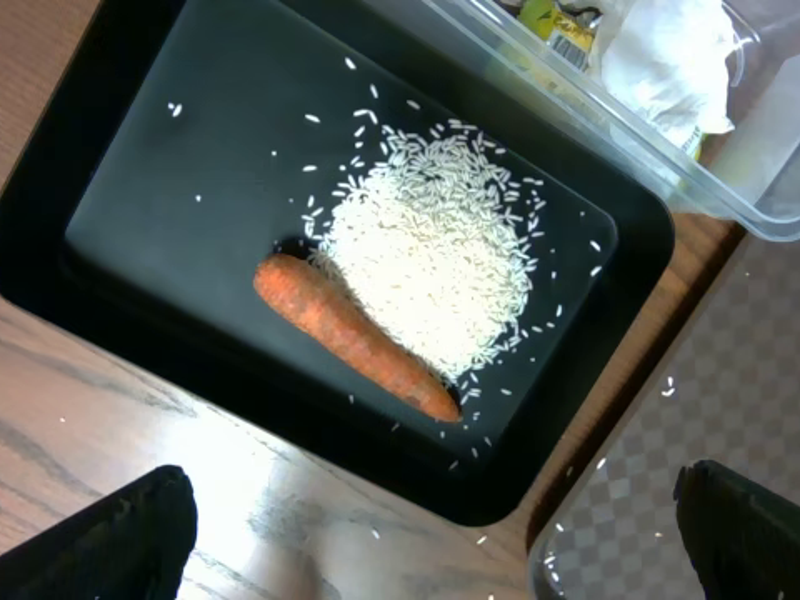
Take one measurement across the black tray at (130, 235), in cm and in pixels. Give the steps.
Physical size ≈ 27.2 cm
Edges: (58, 88), (605, 362)
Size in pixels = sqrt((605 - 58)^2 + (362 - 88)^2) = 612 px
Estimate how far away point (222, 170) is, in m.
0.267
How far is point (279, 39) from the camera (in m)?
0.261
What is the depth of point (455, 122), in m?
0.276
